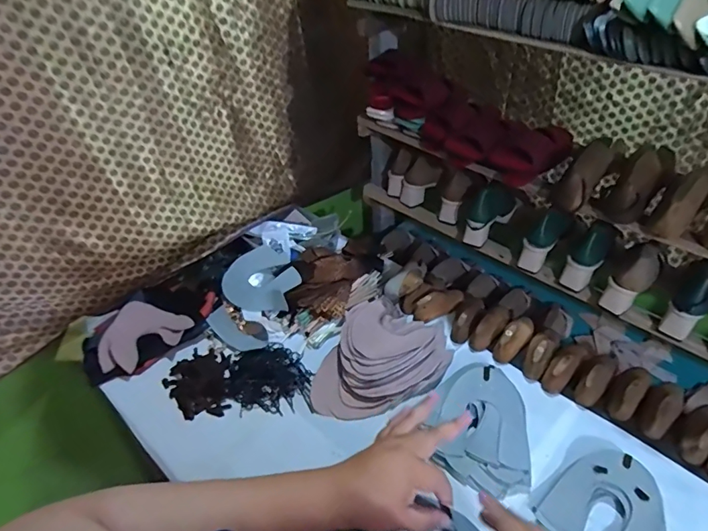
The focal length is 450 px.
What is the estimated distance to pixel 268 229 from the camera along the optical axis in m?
1.204

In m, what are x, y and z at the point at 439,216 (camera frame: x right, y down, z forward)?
(0.213, -0.123, 1.128)

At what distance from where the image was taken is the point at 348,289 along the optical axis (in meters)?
1.059

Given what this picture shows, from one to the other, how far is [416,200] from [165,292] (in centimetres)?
67.6

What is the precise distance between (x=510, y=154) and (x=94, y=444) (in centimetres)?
113.5

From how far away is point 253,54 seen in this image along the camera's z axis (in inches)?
40.25

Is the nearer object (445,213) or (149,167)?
(149,167)

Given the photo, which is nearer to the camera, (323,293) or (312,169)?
(323,293)

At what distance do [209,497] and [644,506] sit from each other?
641 millimetres

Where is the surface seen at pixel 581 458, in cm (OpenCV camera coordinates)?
(37.3, 31.6, 74.4)

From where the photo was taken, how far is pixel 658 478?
716 mm

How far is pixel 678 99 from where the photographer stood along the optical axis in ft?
3.089

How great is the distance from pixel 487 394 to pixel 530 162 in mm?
437

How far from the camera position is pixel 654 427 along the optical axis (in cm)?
78.3

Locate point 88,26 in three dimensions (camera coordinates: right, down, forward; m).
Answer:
(-0.468, -0.421, 0.799)

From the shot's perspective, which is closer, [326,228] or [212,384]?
[212,384]

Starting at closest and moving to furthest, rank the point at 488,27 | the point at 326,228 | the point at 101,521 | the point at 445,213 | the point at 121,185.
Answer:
the point at 101,521, the point at 488,27, the point at 121,185, the point at 445,213, the point at 326,228

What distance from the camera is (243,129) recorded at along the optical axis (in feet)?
3.630

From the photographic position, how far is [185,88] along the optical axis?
3.162 ft

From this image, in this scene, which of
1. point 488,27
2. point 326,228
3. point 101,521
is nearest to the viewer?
point 101,521

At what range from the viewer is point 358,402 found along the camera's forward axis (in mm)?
866

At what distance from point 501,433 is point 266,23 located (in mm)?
963

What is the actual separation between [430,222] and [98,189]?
0.776 m
